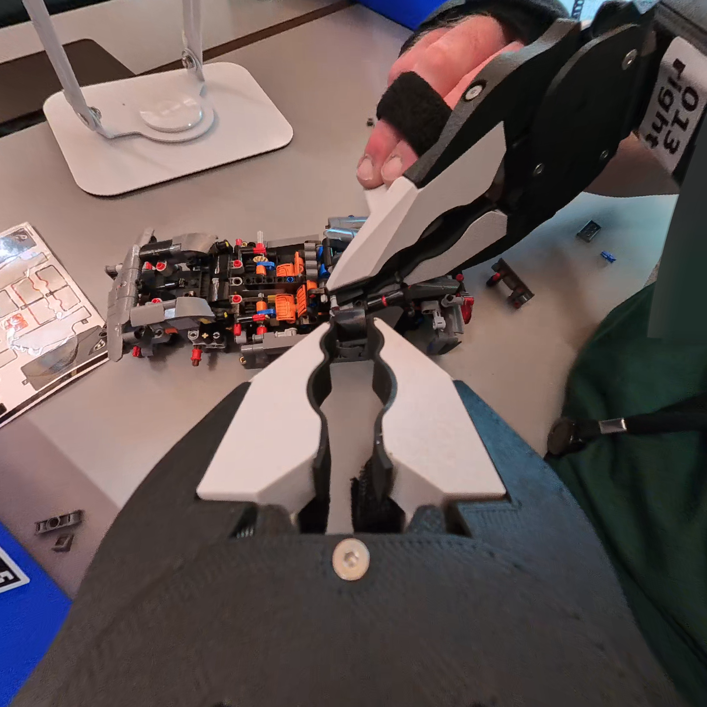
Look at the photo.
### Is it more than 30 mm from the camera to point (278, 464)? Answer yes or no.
yes

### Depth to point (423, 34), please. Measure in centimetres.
It's about 15.3 cm away.

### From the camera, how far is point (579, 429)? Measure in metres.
Its depth is about 0.218 m.

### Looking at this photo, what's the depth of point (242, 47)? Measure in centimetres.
40.1 cm, roughly.

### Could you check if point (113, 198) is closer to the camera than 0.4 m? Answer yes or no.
yes

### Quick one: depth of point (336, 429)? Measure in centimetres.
Roughly 23.1 cm from the viewpoint.

